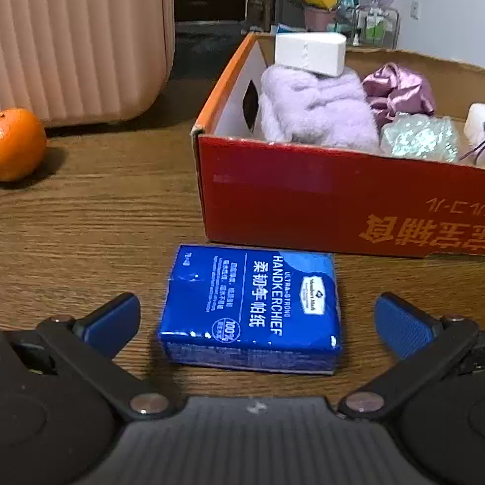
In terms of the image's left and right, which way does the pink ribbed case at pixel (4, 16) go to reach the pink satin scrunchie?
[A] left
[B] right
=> B
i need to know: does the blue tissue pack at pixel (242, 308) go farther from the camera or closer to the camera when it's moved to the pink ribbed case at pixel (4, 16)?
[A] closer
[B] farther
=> B
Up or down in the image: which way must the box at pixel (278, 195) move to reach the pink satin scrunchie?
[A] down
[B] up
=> B
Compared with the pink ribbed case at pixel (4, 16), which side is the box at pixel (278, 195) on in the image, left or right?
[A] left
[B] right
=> B
